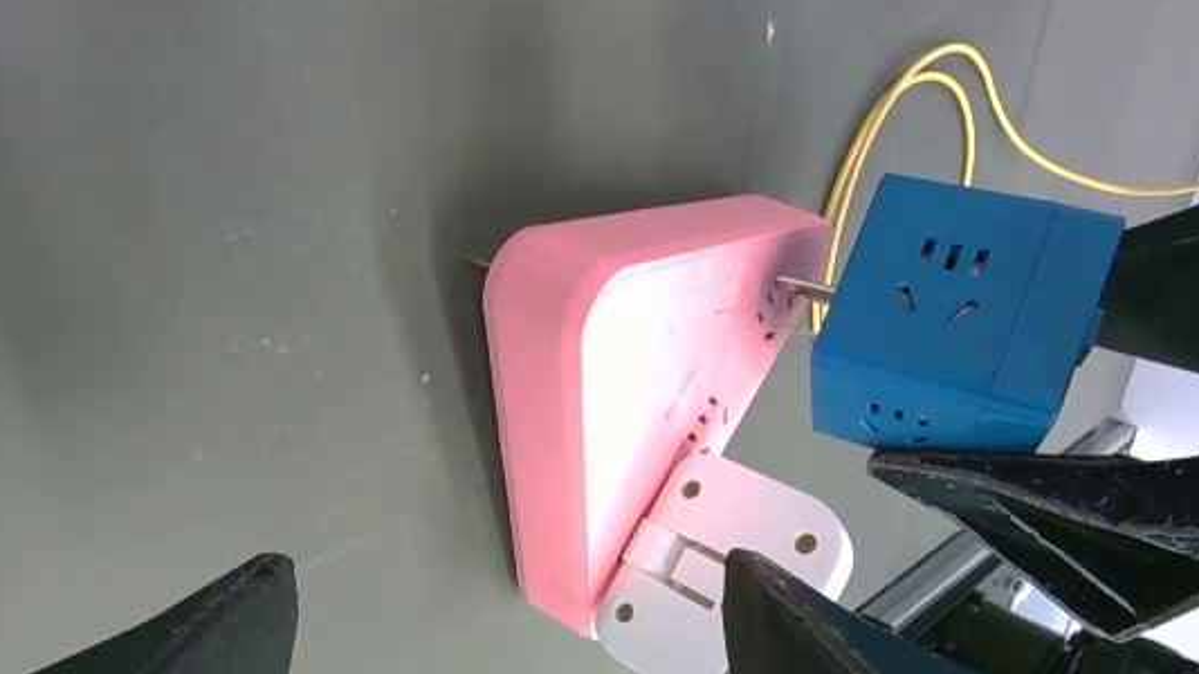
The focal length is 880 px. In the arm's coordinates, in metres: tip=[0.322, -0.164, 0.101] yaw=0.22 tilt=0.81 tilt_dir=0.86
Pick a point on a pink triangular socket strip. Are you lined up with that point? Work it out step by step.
Pink triangular socket strip: pixel (641, 324)
Going straight down, the gripper lands at: (277, 430)
Gap right in the image ≈ 0.075 m
Gap up in the image ≈ 0.021 m
Image right, in the arm's axes = (cos(yaw), sin(yaw)) = (cos(0.22), sin(0.22)) = (0.976, 0.218)
Image up, in the arm's axes = (-sin(yaw), cos(yaw)) = (-0.218, 0.976)
Move = gap right · image right + gap up · image up = 0.075 · (0.976, 0.218) + 0.021 · (-0.218, 0.976) = (0.069, 0.037) m
Target = tip + move = (0.322, -0.164) + (0.069, 0.037) = (0.391, -0.127) m
Distance to move = √(0.069² + 0.037²) = 0.078 m
Lined up (within 0.02 m)? 0.078 ≥ 0.02, so no
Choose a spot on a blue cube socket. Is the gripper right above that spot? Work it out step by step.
Blue cube socket: pixel (966, 315)
Going straight down, the gripper lands at: (277, 430)
Gap right in the image ≈ 0.141 m
Gap up in the image ≈ 0.022 m
Image right, in the arm's axes = (cos(yaw), sin(yaw)) = (cos(0.22), sin(0.22)) = (0.976, 0.218)
Image up, in the arm's axes = (-sin(yaw), cos(yaw)) = (-0.218, 0.976)
Move = gap right · image right + gap up · image up = 0.141 · (0.976, 0.218) + 0.022 · (-0.218, 0.976) = (0.133, 0.052) m
Target = tip + move = (0.322, -0.164) + (0.133, 0.052) = (0.455, -0.112) m
Distance to move = √(0.133² + 0.052²) = 0.143 m
Lined up (within 0.02 m)? 0.143 ≥ 0.02, so no
